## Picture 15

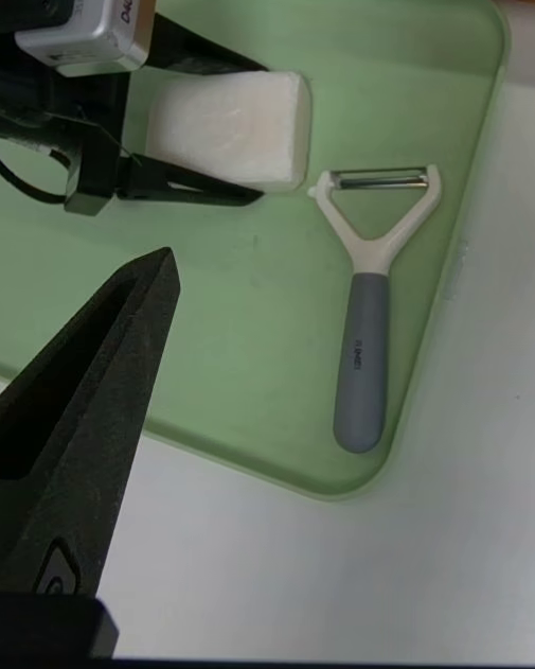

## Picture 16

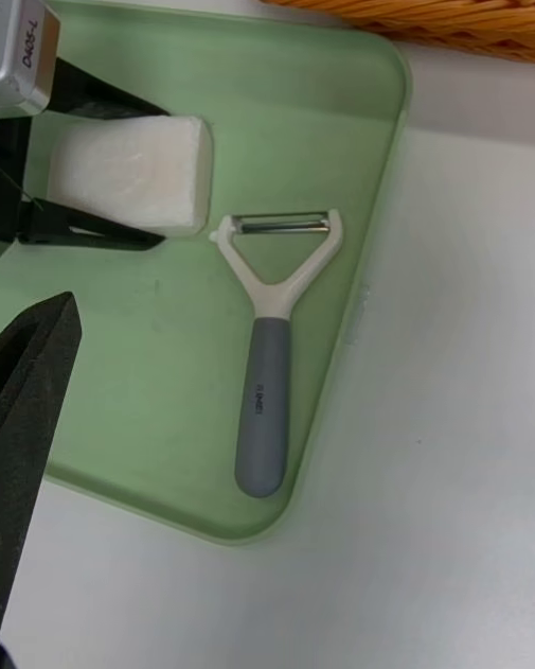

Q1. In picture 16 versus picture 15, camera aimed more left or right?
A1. right

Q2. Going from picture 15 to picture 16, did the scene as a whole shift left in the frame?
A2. yes

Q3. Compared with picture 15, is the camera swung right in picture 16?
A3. yes

